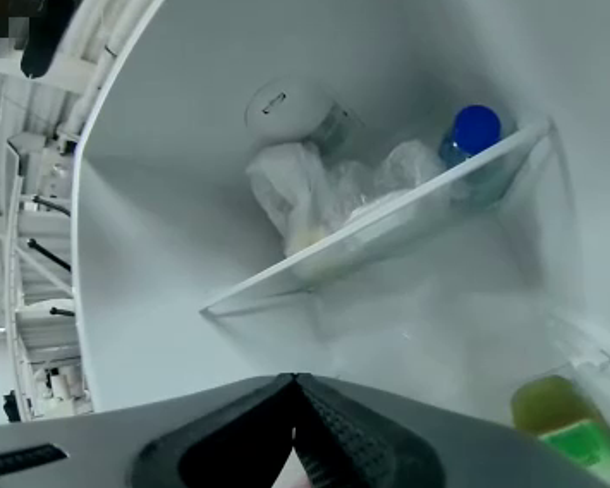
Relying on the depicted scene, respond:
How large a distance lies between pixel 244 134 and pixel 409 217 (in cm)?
24.9

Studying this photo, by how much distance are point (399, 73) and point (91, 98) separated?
1.521 metres

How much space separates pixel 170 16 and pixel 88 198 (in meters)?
0.227

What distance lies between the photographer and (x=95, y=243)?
24.9 centimetres

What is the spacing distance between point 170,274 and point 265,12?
319 mm

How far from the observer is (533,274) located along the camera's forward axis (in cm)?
31.1

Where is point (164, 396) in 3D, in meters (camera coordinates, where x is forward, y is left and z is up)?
(0.238, 0.153, -0.167)

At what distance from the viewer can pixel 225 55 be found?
0.753 ft

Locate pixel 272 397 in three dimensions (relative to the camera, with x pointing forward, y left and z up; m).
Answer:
(0.088, 0.012, -0.058)

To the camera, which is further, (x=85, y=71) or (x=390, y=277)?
(x=85, y=71)

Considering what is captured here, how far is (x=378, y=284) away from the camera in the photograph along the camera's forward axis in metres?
0.471

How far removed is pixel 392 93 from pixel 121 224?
428 millimetres

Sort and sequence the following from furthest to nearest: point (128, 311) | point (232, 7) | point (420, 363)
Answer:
1. point (420, 363)
2. point (128, 311)
3. point (232, 7)

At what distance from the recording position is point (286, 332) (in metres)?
0.438

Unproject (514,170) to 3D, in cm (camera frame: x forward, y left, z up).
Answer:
(21.9, -21.5, 7.4)

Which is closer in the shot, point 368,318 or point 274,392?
point 274,392

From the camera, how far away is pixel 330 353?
1.675 feet

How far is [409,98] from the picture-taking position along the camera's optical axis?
0.377 meters

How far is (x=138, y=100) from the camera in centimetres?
23.8

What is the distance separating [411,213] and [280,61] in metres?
0.222

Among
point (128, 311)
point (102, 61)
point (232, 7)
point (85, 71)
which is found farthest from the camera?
point (85, 71)

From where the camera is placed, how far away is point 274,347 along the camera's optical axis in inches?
15.79

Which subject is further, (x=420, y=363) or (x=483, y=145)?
(x=420, y=363)
